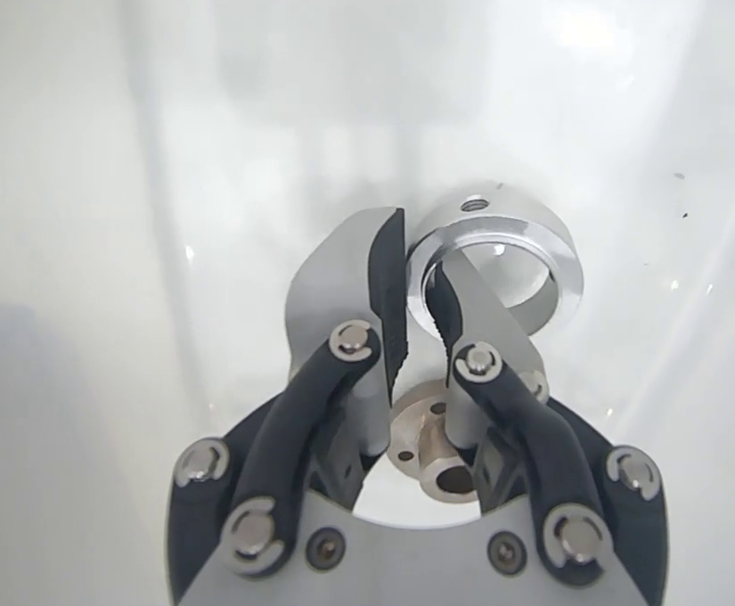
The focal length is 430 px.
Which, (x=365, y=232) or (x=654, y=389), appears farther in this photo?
(x=654, y=389)

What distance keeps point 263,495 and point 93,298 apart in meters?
0.114

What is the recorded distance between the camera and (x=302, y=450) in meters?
0.077

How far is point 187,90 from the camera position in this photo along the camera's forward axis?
4.31 inches

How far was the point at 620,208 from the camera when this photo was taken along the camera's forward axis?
11.9cm

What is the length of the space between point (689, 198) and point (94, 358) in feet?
0.686

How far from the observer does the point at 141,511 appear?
0.726ft

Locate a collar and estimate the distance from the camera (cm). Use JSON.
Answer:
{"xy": [513, 239], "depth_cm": 11.3}

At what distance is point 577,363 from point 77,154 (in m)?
0.176

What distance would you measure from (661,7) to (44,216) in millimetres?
183

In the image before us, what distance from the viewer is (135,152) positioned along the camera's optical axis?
12.0 centimetres

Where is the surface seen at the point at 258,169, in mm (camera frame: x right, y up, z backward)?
(-31, 38, -120)

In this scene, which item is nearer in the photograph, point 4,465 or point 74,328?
point 74,328

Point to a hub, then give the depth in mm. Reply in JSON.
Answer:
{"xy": [432, 444], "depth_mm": 155}

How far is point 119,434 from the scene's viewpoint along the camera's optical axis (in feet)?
0.618

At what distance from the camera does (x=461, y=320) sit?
0.337 feet

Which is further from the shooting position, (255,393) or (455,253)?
(255,393)

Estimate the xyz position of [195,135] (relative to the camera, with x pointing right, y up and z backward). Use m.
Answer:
(-0.047, 0.046, -0.116)

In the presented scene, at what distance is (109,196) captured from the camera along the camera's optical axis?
0.128 metres
